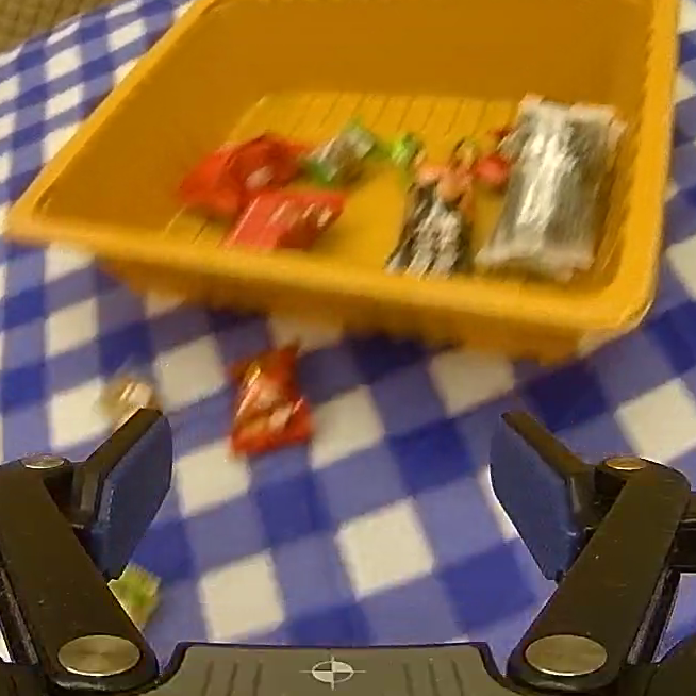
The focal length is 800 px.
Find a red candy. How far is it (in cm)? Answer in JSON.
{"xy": [270, 404], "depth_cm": 30.3}
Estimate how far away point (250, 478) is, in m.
0.297
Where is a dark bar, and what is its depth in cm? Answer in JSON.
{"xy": [552, 181], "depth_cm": 33.0}
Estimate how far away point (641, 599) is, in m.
0.064
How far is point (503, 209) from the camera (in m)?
0.339
